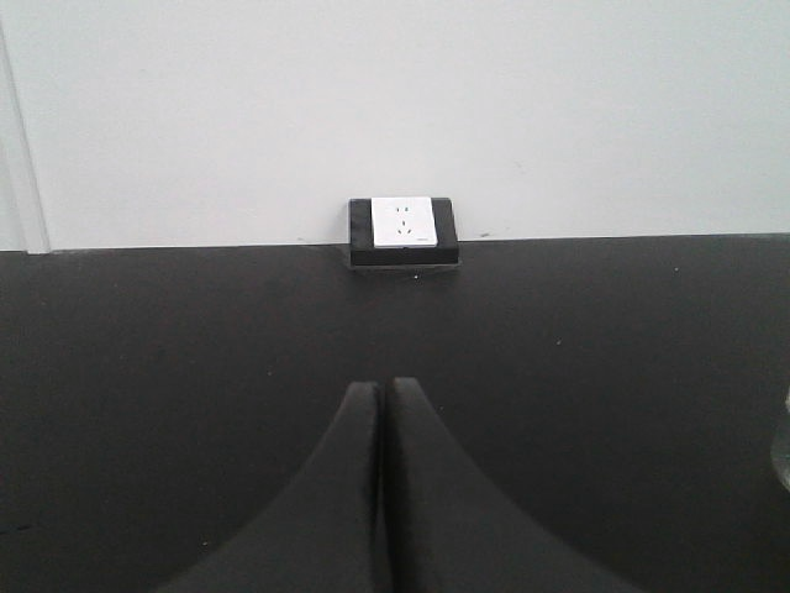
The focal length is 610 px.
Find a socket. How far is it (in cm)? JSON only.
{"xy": [404, 222], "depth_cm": 82.6}
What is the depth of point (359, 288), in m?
0.75
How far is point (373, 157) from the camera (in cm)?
84.6
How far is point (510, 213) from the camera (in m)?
0.90
